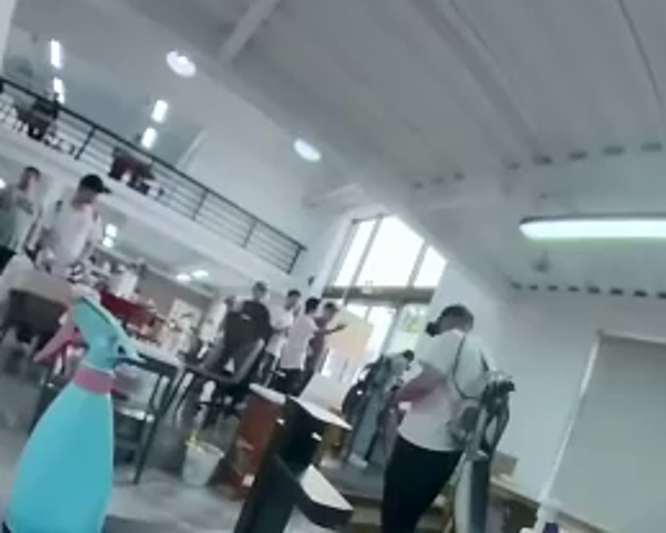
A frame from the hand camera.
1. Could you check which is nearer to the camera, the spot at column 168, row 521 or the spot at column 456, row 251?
The spot at column 168, row 521
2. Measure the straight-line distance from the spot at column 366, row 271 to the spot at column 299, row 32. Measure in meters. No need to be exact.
Approximately 3.7 m
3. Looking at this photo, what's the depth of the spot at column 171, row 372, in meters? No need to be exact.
Approximately 2.1 m
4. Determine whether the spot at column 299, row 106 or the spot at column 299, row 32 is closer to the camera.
The spot at column 299, row 32
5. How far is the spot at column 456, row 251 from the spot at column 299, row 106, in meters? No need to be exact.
Approximately 2.0 m
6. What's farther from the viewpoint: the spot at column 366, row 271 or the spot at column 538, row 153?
The spot at column 366, row 271
